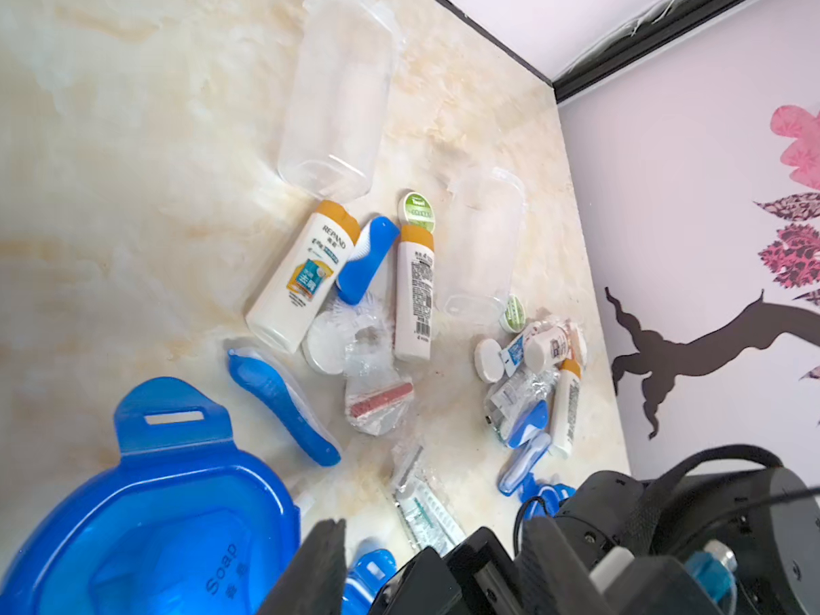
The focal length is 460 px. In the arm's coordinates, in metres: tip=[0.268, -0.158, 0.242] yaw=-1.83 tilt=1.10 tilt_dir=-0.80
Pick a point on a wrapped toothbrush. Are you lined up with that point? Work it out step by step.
Wrapped toothbrush: pixel (283, 403)
Where the gripper would land if it went straight down: (248, 528)
Offset right in the image: about 0.076 m
Offset up in the image: about 0.062 m
Image right, in the arm's axes = (cos(yaw), sin(yaw)) = (cos(-1.83), sin(-1.83)) = (-0.256, -0.967)
Image up, in the arm's axes = (-sin(yaw), cos(yaw)) = (0.967, -0.256)
Move = offset right * image right + offset up * image up = 0.076 * (-0.256, -0.967) + 0.062 * (0.967, -0.256) = (0.040, -0.089) m
New position = tip + move = (0.268, -0.158) + (0.040, -0.089) = (0.308, -0.247) m
Distance to move = sqrt(0.040^2 + (-0.089)^2) = 0.098 m
Lined up (within 0.02 m)? 0.098 >= 0.02, so no
